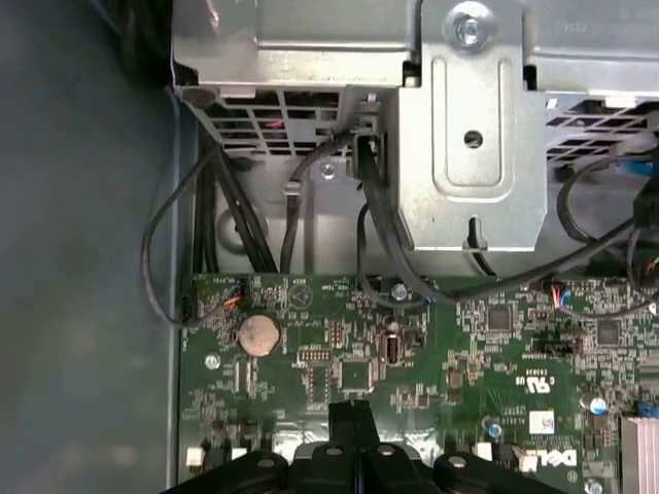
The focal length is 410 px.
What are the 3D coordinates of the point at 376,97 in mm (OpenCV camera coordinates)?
(17, -53, 139)

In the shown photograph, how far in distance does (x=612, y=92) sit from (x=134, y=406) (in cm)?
20.9

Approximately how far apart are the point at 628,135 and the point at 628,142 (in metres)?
0.012

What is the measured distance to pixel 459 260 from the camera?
22.4 cm

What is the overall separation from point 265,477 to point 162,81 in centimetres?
16.0

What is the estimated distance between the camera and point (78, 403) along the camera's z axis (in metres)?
0.123

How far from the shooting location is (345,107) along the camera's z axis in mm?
150

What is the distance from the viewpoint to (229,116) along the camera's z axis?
0.162 meters

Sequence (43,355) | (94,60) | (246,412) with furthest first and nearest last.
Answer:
(246,412) > (94,60) > (43,355)

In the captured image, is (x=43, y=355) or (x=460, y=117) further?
(x=460, y=117)

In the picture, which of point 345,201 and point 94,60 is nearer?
point 94,60

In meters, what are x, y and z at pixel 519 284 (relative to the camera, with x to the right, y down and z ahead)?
(0.095, 0.017, 0.202)

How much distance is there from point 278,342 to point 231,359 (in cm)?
2.6

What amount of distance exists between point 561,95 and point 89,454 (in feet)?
0.637

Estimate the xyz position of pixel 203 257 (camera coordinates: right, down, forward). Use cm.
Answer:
(-6.8, 0.4, 22.3)

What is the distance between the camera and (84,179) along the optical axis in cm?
12.4

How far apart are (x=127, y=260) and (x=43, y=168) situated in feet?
0.180

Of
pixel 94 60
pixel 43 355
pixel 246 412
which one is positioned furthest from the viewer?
pixel 246 412

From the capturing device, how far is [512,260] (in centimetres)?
22.4

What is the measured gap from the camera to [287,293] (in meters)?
0.208

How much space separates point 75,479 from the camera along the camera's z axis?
122mm

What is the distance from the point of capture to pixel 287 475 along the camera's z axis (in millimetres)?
100

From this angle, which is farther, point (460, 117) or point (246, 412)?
point (246, 412)
